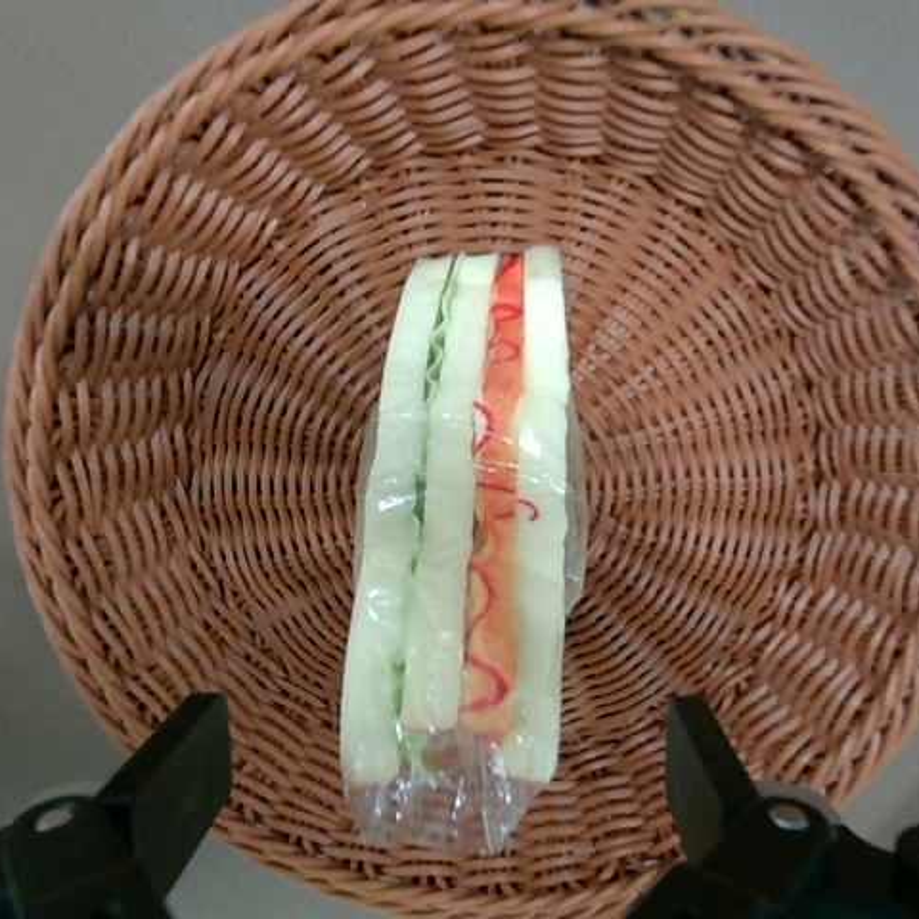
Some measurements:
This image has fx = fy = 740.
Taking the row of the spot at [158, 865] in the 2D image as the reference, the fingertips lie above it.
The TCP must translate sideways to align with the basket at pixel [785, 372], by 11 cm to the right.
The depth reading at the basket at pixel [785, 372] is 25 cm.
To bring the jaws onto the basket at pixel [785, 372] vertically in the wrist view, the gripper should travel 7 cm up.
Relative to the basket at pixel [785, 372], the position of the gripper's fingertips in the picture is lower.
